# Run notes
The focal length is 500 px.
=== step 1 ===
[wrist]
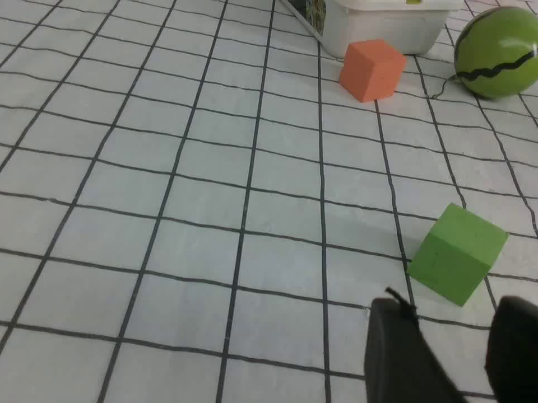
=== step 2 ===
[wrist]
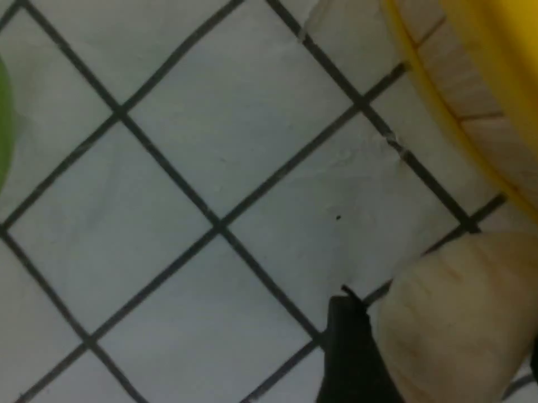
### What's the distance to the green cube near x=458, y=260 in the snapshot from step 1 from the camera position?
Approximately 263 millimetres

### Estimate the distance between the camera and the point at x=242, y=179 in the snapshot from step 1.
Approximately 319 millimetres

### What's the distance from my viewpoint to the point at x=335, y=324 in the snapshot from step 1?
Approximately 251 millimetres

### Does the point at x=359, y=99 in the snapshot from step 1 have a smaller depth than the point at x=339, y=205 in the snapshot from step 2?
No

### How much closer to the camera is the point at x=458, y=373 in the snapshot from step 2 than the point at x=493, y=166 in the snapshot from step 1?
271 millimetres

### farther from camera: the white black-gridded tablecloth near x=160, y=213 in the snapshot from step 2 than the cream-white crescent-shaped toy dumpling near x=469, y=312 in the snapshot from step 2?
Yes

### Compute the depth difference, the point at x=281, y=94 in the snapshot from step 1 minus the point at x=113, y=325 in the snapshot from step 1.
Approximately 175 millimetres

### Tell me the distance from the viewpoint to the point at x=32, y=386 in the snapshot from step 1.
Approximately 201 millimetres

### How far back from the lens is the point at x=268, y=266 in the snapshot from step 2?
Approximately 136 millimetres

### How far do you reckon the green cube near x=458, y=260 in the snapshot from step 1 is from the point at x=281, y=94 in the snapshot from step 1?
Approximately 201 millimetres

